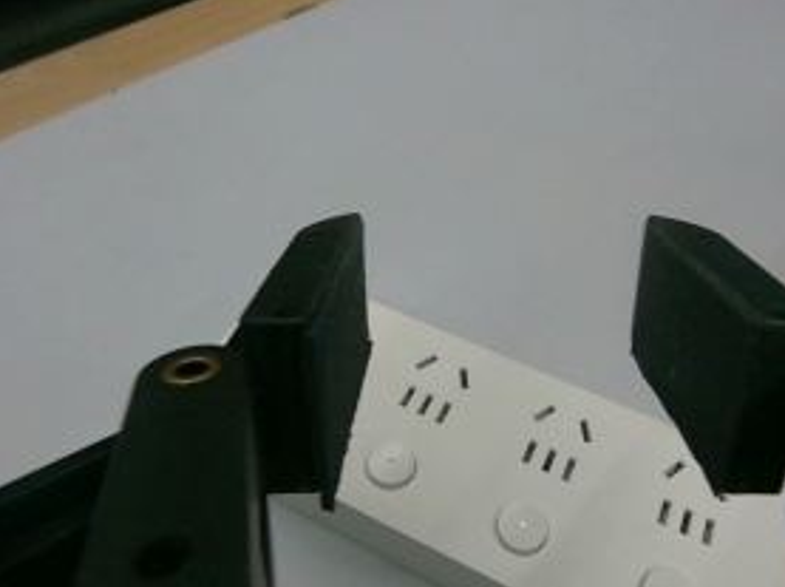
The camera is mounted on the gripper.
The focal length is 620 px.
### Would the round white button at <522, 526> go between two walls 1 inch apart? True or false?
True

